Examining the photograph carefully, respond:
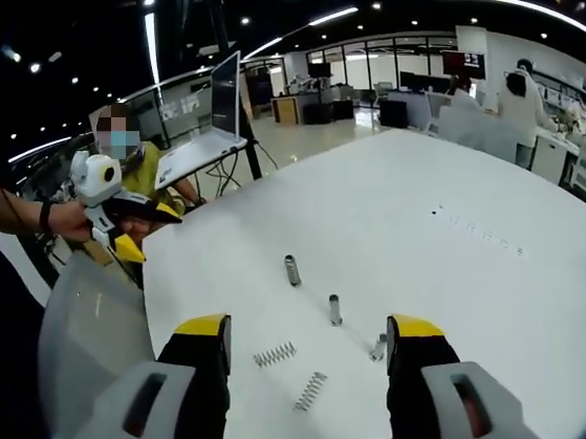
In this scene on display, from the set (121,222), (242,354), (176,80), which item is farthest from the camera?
(176,80)

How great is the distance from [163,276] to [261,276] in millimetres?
228

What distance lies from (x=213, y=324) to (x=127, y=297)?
15.95 inches

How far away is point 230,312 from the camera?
0.31m

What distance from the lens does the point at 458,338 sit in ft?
0.64

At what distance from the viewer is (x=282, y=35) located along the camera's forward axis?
4126 millimetres

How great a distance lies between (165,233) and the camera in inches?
21.45

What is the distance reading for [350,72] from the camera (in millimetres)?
4869

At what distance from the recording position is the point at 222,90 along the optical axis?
0.56 metres

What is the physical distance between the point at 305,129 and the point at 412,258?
14.689 feet

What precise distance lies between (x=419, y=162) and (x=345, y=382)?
669 mm

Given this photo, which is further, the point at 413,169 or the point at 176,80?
the point at 176,80

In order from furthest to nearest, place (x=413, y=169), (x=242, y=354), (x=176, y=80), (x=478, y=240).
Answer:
(x=176, y=80), (x=413, y=169), (x=478, y=240), (x=242, y=354)

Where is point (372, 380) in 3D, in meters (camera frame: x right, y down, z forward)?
(0.088, 0.184, 0.192)

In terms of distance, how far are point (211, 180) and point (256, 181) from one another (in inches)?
82.70

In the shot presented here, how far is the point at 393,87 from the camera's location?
14.897 ft

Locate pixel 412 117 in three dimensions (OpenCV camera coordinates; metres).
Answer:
(2.311, -2.014, 3.573)

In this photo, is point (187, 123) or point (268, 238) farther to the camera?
point (187, 123)

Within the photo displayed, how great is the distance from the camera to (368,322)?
25.9 cm

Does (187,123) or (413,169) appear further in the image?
(187,123)

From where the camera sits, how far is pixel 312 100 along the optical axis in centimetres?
449.7

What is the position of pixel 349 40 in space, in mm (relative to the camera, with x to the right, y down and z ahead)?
(1422, -4799, 4353)

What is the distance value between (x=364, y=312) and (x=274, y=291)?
0.14m
